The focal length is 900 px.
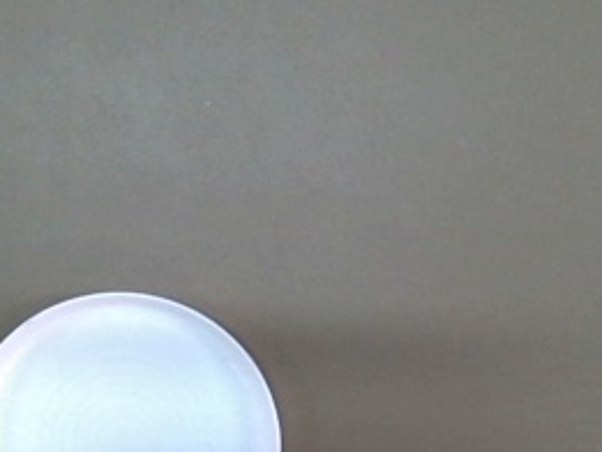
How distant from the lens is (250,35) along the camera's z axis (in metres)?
0.515

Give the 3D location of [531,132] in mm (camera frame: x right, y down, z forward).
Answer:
(131, -52, 532)

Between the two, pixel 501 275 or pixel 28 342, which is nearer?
pixel 28 342

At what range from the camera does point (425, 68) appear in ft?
1.722

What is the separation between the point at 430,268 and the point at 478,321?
43 mm

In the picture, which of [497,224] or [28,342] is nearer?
[28,342]

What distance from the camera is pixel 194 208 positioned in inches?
20.24

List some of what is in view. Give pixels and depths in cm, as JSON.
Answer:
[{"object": "empty pink plate", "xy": [118, 448], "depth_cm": 51.0}]

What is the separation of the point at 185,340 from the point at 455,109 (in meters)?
0.202

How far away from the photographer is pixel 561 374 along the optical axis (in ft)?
1.762

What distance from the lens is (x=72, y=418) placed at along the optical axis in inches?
19.98

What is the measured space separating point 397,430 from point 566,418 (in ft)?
0.336

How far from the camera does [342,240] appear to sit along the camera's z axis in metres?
0.523

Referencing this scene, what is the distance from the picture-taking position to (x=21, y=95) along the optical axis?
1.650 feet

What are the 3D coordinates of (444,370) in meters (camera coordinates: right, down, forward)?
(0.085, 0.086, 0.530)

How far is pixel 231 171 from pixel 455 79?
5.36 inches

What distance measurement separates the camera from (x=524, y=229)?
1.748ft
